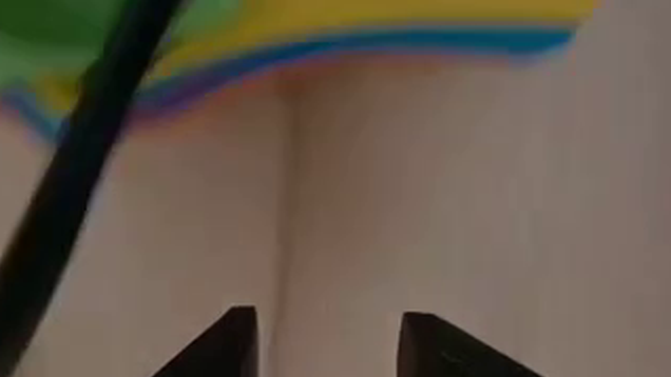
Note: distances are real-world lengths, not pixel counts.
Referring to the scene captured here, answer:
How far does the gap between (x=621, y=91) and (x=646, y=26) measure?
1.8 centimetres

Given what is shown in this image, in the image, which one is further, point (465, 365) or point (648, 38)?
point (648, 38)

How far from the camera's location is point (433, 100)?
192 mm

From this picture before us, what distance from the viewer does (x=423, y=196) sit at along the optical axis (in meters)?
0.20

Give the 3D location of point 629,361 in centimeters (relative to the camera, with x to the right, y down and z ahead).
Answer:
(8.7, 5.1, 20.7)

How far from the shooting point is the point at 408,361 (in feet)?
0.33

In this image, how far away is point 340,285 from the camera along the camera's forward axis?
0.20 m

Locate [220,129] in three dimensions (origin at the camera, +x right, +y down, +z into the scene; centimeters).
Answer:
(-3.2, -1.6, 18.8)

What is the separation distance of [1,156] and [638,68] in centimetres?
17.7

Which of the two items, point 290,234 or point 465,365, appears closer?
point 465,365

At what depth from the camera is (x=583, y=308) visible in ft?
0.67

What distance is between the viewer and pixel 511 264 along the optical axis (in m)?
0.20

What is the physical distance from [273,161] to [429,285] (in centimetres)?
5.7

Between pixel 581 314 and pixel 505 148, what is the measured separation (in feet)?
0.18

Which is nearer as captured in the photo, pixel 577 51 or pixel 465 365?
pixel 465 365

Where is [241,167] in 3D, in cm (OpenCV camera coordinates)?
(-2.6, -0.6, 18.9)

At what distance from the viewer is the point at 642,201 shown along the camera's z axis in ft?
0.66

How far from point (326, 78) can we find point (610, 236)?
93 mm

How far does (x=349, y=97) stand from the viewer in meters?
0.19

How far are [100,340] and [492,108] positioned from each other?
0.13 meters

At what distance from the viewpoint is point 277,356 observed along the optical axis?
0.20 m
